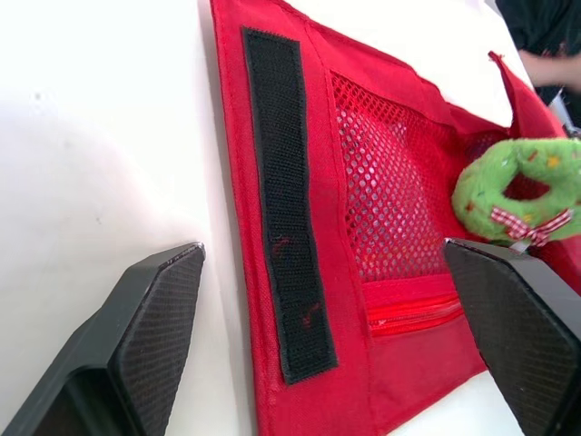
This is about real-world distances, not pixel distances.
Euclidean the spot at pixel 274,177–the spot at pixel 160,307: 6.0 centimetres
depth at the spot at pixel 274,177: 11.8 centimetres
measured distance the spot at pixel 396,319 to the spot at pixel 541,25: 103.9 centimetres
